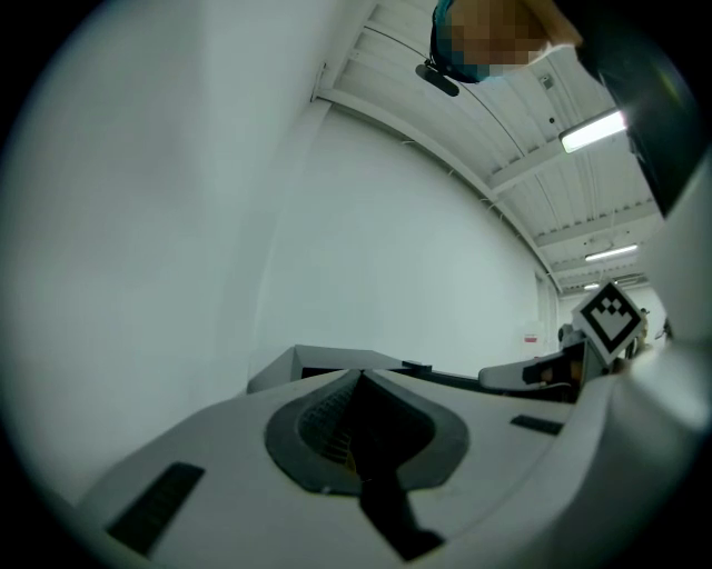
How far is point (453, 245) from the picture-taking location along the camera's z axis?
131.4cm

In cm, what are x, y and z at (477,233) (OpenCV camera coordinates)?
(132.1, -55.1, 156.5)

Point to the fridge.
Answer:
(324,361)

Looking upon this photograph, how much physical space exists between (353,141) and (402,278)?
1.113 m

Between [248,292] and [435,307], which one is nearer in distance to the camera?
[248,292]

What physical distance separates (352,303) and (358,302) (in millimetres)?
38

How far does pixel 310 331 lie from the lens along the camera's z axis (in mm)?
735

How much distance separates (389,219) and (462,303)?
0.897m

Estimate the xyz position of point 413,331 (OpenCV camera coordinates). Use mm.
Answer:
(349, 296, 988)

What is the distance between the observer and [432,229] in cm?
122.4

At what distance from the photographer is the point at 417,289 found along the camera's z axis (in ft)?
3.465

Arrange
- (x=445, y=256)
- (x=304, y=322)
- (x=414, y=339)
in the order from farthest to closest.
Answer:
(x=445, y=256), (x=414, y=339), (x=304, y=322)

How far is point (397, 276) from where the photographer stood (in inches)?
39.47

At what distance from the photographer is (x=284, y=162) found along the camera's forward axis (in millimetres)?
759

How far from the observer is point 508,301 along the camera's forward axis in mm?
1690

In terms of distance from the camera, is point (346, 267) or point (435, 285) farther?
point (435, 285)

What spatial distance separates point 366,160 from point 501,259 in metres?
1.988

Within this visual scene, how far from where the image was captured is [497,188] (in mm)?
1577
